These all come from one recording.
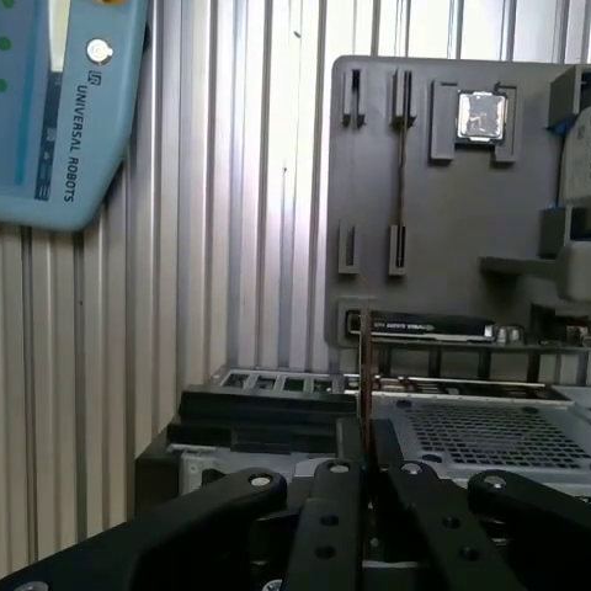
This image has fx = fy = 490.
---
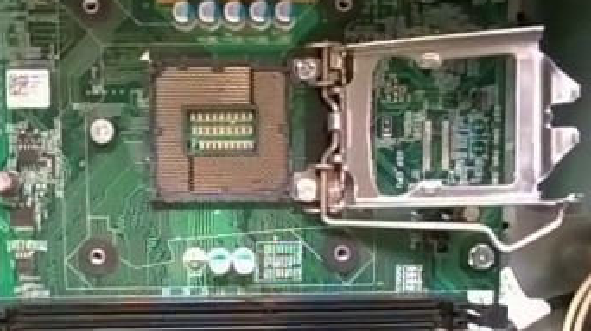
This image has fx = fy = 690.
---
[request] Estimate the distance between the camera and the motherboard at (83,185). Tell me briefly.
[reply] Estimated at 8.1 inches.
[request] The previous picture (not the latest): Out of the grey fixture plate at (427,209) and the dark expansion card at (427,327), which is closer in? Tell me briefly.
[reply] The dark expansion card is nearer.
